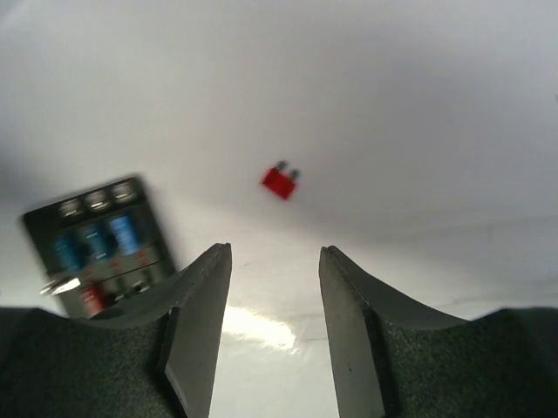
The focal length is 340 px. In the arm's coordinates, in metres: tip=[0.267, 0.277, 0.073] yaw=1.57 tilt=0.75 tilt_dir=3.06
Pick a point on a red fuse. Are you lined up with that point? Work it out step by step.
Red fuse: at (282, 183)
Spot straight below the gripper: (265, 227)
Error right in the image ≈ 0.010 m
Error up in the image ≈ 0.027 m
Image right, in the arm's axes = (cos(yaw), sin(yaw)) = (cos(1.57), sin(1.57)) = (0.001, 1.000)
Image up, in the arm's axes = (-sin(yaw), cos(yaw)) = (-1.000, 0.001)
Move = error right · image right + error up · image up = 0.010 · (0.001, 1.000) + 0.027 · (-1.000, 0.001) = (-0.027, 0.010) m
New position = tip + move = (0.267, 0.277) + (-0.027, 0.010) = (0.240, 0.287) m
Distance to move = √((-0.027)² + 0.010²) = 0.029 m
Lined up (within 0.02 m)? 0.029 ≥ 0.02, so no
